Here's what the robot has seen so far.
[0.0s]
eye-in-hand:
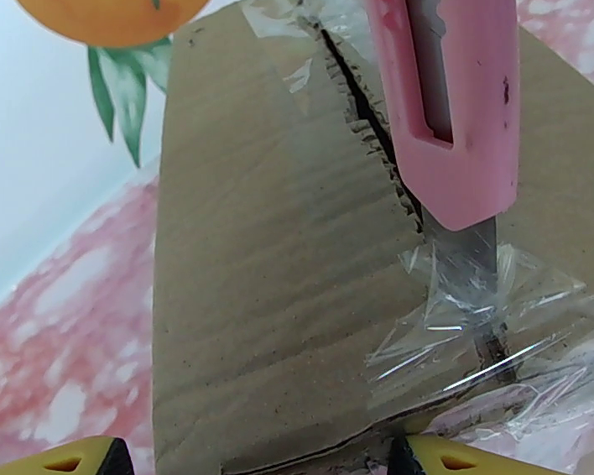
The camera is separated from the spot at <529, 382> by 9.1cm.
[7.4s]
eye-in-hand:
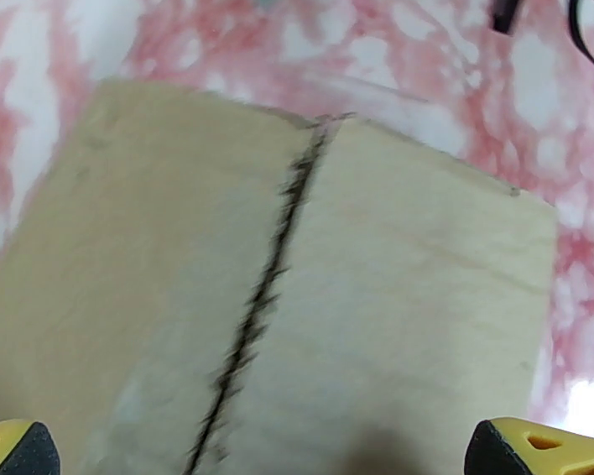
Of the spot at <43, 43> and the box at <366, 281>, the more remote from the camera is the spot at <43, 43>.
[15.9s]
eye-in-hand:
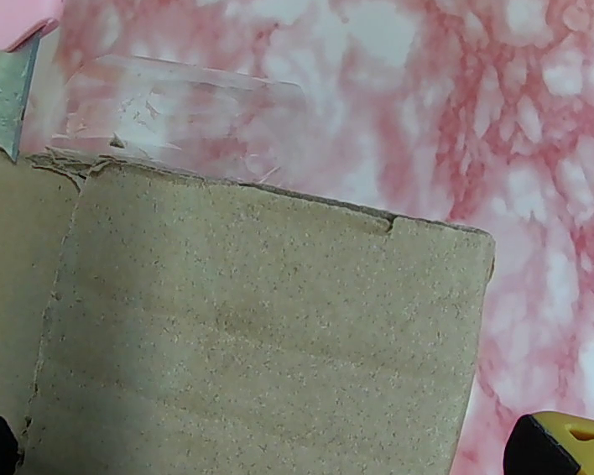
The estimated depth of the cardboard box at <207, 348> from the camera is 8.8cm.
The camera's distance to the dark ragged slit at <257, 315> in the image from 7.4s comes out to 11.6cm.
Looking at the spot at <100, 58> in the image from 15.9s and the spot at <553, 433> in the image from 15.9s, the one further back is the spot at <100, 58> in the image from 15.9s.
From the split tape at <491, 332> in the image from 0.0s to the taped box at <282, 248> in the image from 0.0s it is 5.0cm.
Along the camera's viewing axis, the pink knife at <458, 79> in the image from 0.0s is 7.1cm out.
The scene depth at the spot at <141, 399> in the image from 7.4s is 11.1cm.
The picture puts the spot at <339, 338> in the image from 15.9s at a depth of 8.4cm.
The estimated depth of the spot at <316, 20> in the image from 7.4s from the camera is 37.2cm.
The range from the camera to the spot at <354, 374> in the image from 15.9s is 8.3cm.
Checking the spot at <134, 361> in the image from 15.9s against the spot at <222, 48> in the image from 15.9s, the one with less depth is the spot at <134, 361> in the image from 15.9s.
